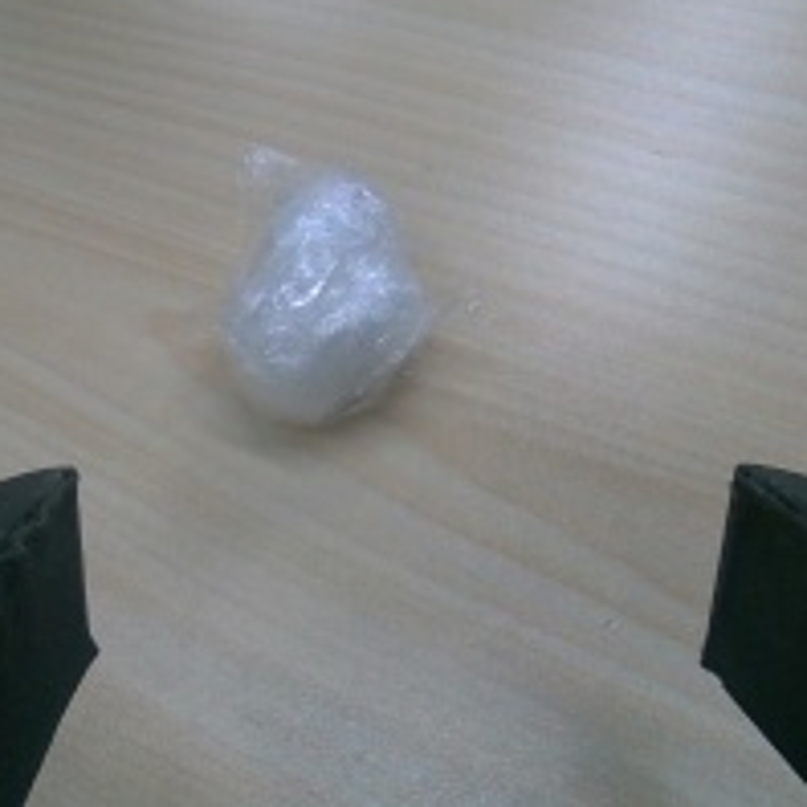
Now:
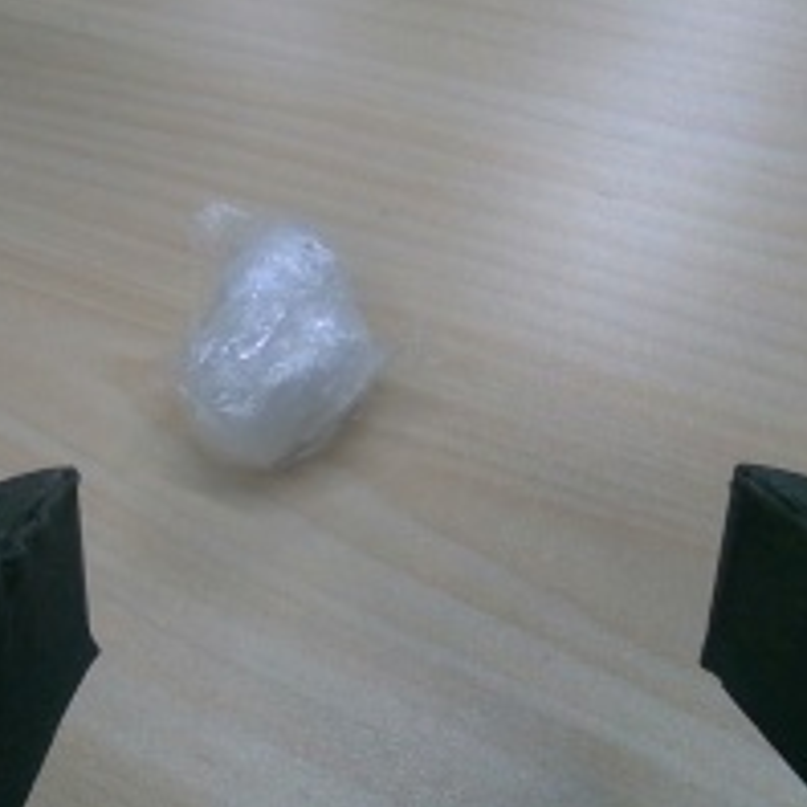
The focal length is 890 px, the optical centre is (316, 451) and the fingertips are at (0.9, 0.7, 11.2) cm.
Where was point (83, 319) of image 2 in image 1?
[120, 270]
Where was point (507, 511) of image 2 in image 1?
[563, 472]
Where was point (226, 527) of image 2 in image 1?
[272, 484]
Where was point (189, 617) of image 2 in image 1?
[233, 575]
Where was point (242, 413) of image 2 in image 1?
[292, 365]
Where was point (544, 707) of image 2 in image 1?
[604, 673]
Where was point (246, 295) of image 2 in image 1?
[295, 243]
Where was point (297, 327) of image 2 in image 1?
[349, 277]
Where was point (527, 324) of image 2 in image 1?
[581, 281]
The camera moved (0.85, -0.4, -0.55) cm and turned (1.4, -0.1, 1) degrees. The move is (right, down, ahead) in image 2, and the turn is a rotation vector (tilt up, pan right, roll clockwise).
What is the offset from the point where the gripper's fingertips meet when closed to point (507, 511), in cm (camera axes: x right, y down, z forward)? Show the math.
In image 1: (563, 472)
Lens distortion: small
Corrected for the turn = (563, 472) rotated by (-1.4, 0.1, -1) degrees = (565, 489)
Disparity in x = 565 - 507 = 58 px
Pixels from centre = 565 - 316 = 249 px
Depth = (focal length * move right - pixels from centre * move ahead) / disparity = (890 * 0.85 - 249 * (-0.55)) / 58 = (756.5 - (-136.95)) / 58 = 893.45 / 58 = 15.4 cm
Right of the camera = (x - centre x) * depth / focal length = (507 - 316) * 15.4 / 890 = 3.3 cm
Down from the camera = (y - centre y) * depth / focal length = (511 - 451) * 15.4 / 890 = 1.0 cm
From the fingertips = (right, down, depth) - fingertips = (3.3, 1.0, 15.4) - (0.9, 0.7, 11.2) = (2.4, 0.3, 4.2) cm
Between the fingers? no
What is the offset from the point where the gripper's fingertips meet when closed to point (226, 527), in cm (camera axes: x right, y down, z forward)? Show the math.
In image 1: (272, 484)
Lens distortion: small
Corrected for the turn = (272, 484) rotated by (-1.4, 0.1, -1) degrees = (274, 507)
Disparity in x = 274 - 226 = 48 px
Pixels from centre = 274 - 316 = -42 px
Depth = (focal length * move right - pixels from centre * move ahead) / disparity = (890 * 0.85 - (-42) * (-0.55)) / 48 = (756.5 - 23.1) / 48 = 733.4 / 48 = 15.3 cm
Right of the camera = (x - centre x) * depth / focal length = (226 - 316) * 15.3 / 890 = -1.5 cm
Down from the camera = (y - centre y) * depth / focal length = (527 - 451) * 15.3 / 890 = 1.3 cm
From the fingertips = (right, down, depth) - fingertips = (-1.5, 1.3, 15.3) - (0.9, 0.7, 11.2) = (-2.4, 0.6, 4.1) cm
Between the fingers? no
